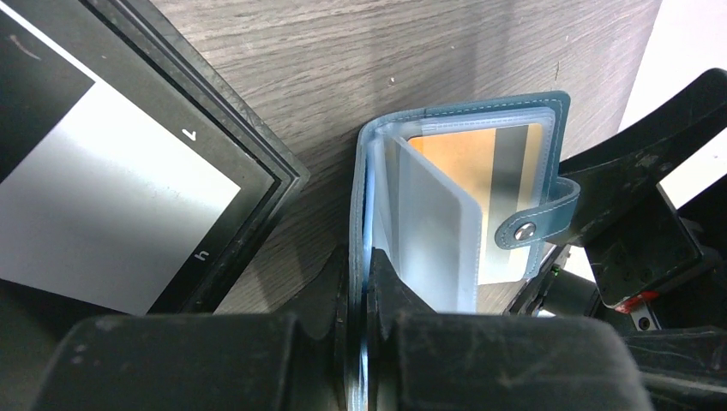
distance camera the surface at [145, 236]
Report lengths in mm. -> 76 mm
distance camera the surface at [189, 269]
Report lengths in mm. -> 86 mm
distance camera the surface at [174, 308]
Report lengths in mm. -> 87 mm
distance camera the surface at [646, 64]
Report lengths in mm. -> 559 mm
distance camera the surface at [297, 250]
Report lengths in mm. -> 141 mm
